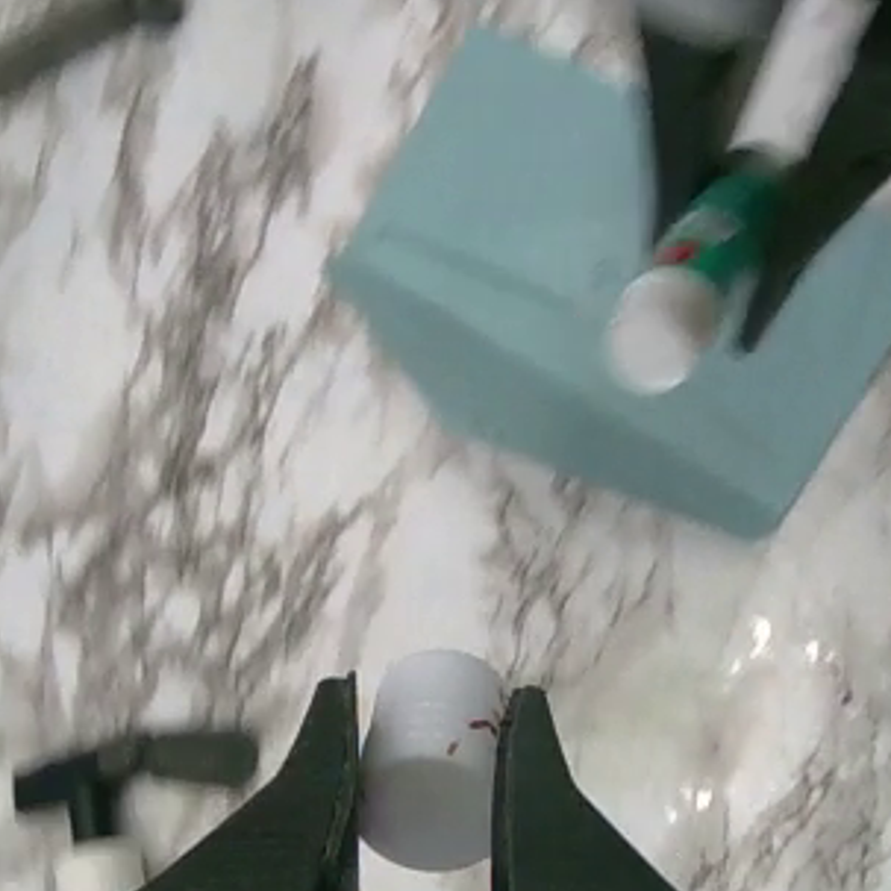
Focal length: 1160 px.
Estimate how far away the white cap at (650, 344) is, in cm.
21.0
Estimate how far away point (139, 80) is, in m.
0.547
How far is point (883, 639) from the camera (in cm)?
40.3
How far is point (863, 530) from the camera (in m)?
0.408
